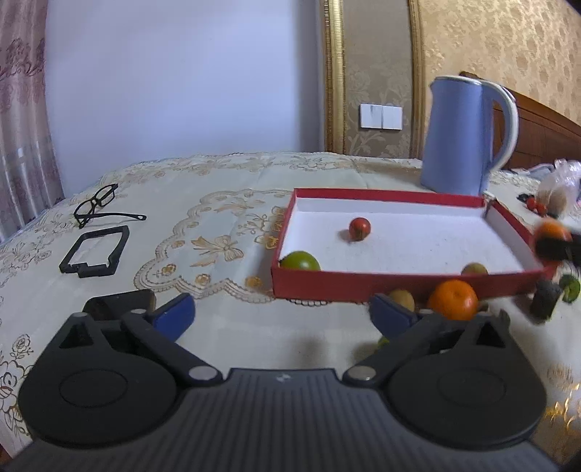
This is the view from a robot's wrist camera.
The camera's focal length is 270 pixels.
1. What's the z-distance of point (x=139, y=161) from the camera? (Unit: centimeters) Tell me briefly.
Point (x=139, y=161) lies at roughly 97.9cm from the camera.
2. Depth reading at point (x=69, y=204)? (Unit: centimeters) Tell me briefly.
From where the picture was taken, point (x=69, y=204) is about 48.1cm away.
3. At what distance from the camera does point (x=64, y=189) appear? (Unit: centimeters) Tell me briefly.
Relative to the camera, point (x=64, y=189) sits at a depth of 98.3cm.
